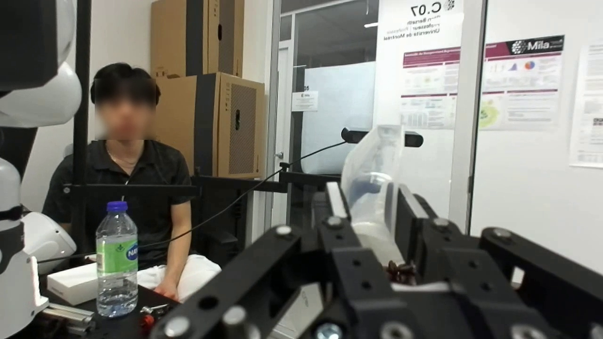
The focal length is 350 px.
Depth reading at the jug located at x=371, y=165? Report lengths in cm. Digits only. 18
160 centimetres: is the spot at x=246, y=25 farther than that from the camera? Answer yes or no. yes
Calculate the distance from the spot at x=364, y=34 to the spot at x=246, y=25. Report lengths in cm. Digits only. 103
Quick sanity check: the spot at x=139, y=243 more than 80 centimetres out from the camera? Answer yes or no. yes
